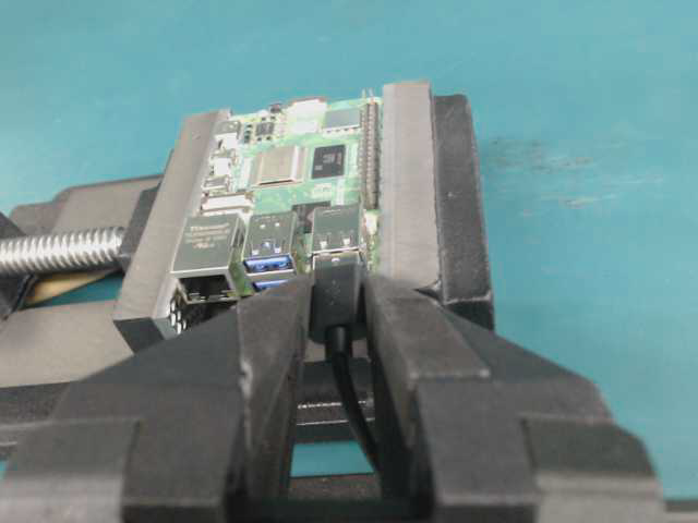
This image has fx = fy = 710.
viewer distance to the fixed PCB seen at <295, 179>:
22.1 cm
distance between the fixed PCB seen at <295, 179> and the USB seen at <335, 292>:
6.9 cm
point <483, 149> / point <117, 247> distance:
16.1 cm
